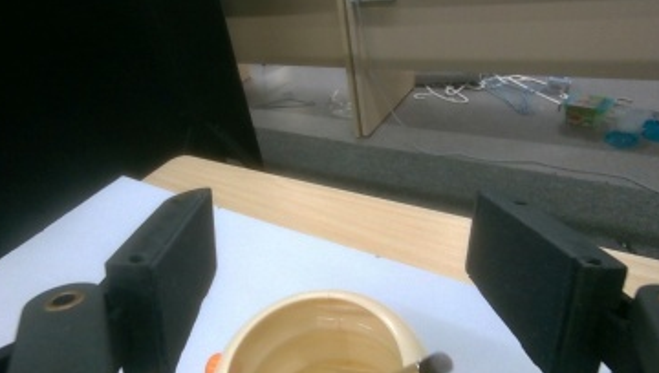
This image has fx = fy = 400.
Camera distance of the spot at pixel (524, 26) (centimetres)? The depth is 130.0 cm.
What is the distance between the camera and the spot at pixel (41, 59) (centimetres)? Close to 101.4 cm.
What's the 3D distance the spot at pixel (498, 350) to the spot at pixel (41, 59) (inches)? Close to 48.9 in.
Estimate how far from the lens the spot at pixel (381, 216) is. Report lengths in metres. 0.427 m.
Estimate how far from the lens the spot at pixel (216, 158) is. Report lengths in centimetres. Approximately 153.0 cm.
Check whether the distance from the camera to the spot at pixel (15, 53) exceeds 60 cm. yes
